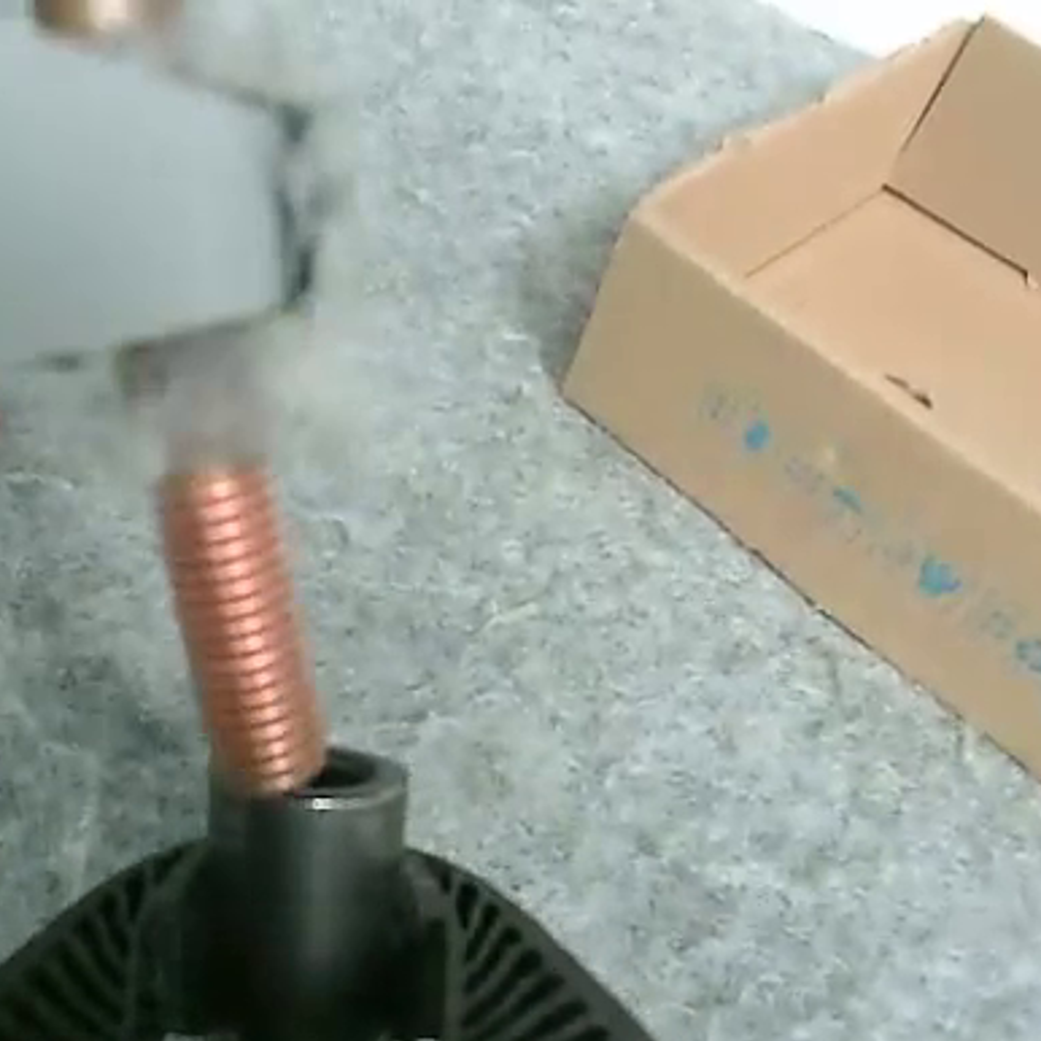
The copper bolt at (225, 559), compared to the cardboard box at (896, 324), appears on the left side in the image.
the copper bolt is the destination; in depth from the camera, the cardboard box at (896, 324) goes closer
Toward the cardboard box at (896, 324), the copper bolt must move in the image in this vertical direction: up.
